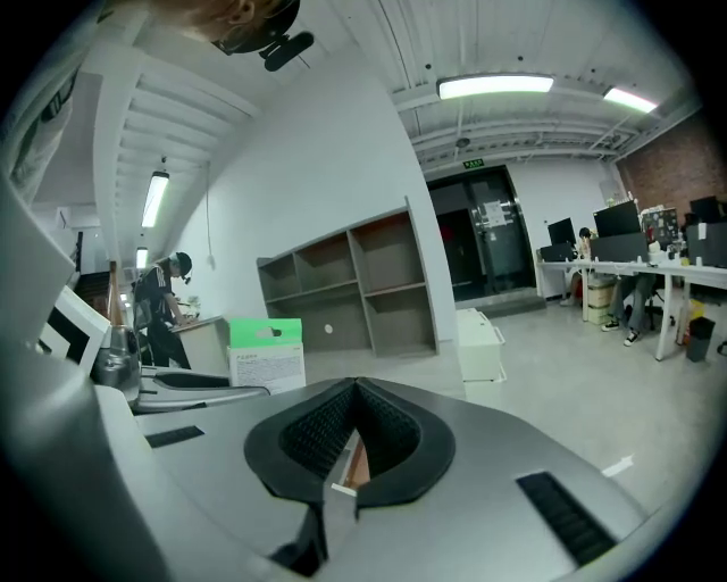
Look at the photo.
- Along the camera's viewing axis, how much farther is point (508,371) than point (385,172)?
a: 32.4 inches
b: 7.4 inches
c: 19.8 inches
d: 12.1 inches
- c
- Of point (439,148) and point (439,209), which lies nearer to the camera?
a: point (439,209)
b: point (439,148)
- b
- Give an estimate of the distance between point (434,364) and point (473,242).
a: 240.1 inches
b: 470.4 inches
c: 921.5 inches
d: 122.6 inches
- d
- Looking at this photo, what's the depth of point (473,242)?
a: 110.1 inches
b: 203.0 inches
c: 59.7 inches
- a
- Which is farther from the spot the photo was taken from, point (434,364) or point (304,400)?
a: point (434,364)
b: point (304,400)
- a
